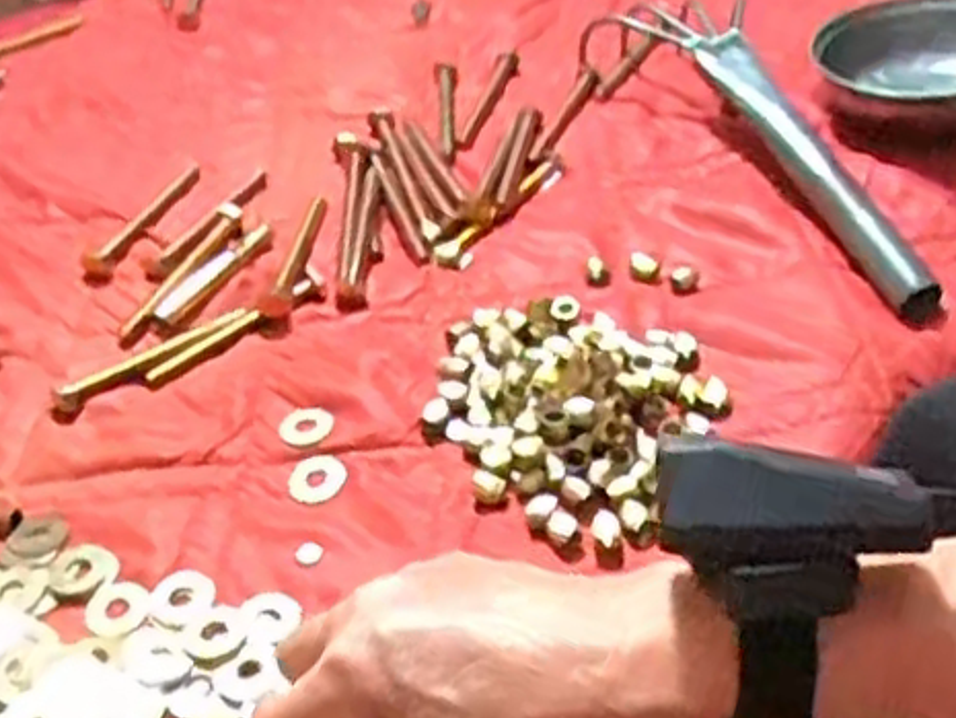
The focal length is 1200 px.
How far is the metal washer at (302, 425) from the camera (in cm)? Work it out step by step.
Opposite edges: (278, 427), (333, 427)
Physical size: about 2.5 cm
Size in the image = 333 - 278 = 55 px
Depth = focal length * physical size / size in the image = 1200 * 2.5 / 55 = 54.5 cm
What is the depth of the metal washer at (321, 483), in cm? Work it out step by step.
Opposite edges: (287, 480), (347, 480)
Physical size: about 2.6 cm
Size in the image = 347 - 287 = 60 px
Depth = focal length * physical size / size in the image = 1200 * 2.6 / 60 = 52.0 cm
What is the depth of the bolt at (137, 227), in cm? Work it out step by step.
Opposite edges: (83, 275), (199, 177)
Physical size: about 8.5 cm
Size in the image = sqrt((199 - 83)^2 + (275 - 177)^2) = 152 px
Depth = focal length * physical size / size in the image = 1200 * 8.5 / 152 = 67.1 cm
